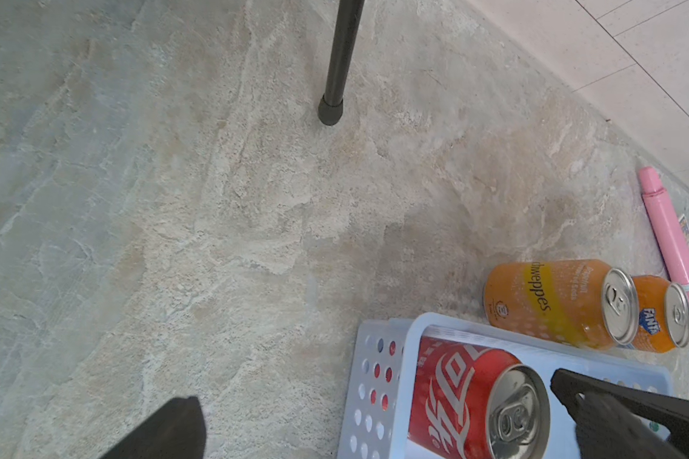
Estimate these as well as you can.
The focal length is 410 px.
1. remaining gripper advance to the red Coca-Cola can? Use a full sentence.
For the fingertips to be even with the red Coca-Cola can, the arm must advance 2.9 inches.
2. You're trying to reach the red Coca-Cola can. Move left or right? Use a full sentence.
Measured against the claw, the red Coca-Cola can lies right.
